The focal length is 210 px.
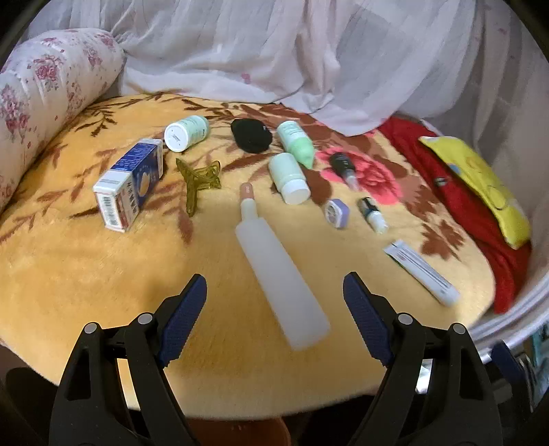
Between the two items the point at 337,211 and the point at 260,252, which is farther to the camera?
the point at 337,211

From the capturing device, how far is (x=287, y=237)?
0.22 meters

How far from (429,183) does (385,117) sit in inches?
8.59

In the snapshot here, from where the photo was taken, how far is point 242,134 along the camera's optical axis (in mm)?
311

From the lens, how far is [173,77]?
424 mm

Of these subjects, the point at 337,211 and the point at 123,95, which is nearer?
the point at 337,211

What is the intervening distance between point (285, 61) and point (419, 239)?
49.9 centimetres

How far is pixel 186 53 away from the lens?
1.275 ft

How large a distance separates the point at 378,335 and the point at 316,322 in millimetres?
58

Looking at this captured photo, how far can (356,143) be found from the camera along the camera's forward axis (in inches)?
19.15

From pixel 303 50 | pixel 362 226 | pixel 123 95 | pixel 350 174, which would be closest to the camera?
pixel 362 226

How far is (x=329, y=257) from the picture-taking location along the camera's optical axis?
0.21 m

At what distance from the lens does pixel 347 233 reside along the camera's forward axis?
0.842 feet

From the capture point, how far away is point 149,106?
384 millimetres

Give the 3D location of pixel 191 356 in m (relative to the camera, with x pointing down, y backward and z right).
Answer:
(0.087, -0.108, -0.055)

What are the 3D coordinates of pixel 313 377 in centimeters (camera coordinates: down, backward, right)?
(10.9, -11.8, 2.6)

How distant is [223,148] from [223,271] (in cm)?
23.0

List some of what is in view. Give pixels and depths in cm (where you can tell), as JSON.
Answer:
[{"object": "orange floral blanket", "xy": [86, 268]}, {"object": "long frosted white bottle", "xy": [275, 261], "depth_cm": 14.9}, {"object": "olive hair clip", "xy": [197, 180], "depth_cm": 24.3}, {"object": "white tube", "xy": [422, 273], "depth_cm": 19.1}]
